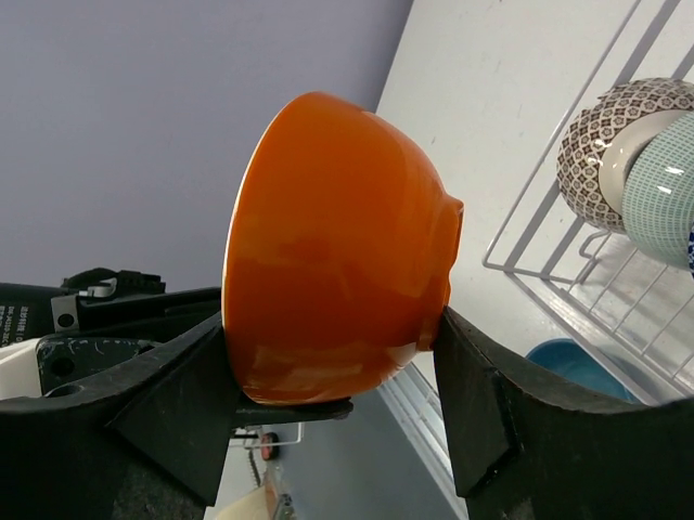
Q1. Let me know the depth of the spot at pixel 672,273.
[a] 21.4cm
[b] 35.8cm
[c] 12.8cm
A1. [b]

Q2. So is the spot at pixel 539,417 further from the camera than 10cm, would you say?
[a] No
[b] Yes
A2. [a]

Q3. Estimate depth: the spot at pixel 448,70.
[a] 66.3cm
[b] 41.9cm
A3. [a]

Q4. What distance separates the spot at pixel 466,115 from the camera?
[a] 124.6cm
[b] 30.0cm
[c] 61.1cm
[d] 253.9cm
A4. [c]

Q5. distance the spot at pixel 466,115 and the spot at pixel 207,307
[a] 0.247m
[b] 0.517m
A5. [b]

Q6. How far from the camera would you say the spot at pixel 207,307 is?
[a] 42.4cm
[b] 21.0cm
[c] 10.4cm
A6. [b]

